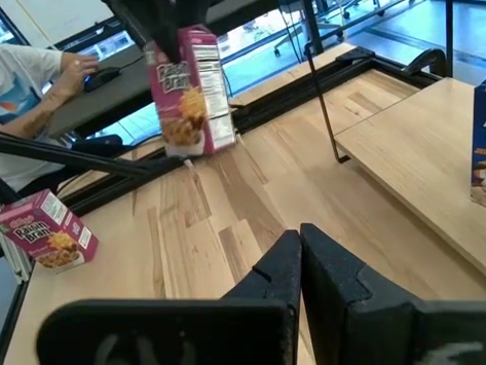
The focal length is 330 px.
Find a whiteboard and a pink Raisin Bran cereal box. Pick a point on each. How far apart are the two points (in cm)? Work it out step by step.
Whiteboard: at (63, 14), depth: about 245.6 cm
Pink Raisin Bran cereal box: at (38, 222), depth: about 46.5 cm
Gap across the image: about 175.7 cm
Depth gap = 245.6 - 46.5 = 199.1 cm
Straight-line distance = sqrt(gap across the image^2 + depth gap^2) = sqrt(175.7^2 + 199.1^2) = 265.5 cm
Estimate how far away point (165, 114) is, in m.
0.376
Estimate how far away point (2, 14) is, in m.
2.315
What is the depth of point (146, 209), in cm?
57.9
